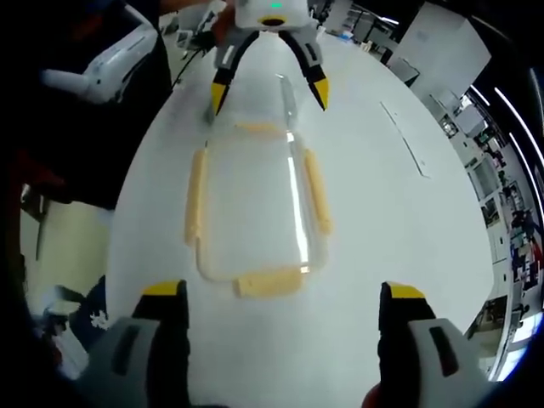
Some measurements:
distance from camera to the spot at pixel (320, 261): 0.19 m
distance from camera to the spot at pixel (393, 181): 0.28 m
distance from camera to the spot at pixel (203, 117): 0.24 m
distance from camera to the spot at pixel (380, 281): 0.20 m
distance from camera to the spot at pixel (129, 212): 0.16 m
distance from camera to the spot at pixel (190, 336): 0.13 m
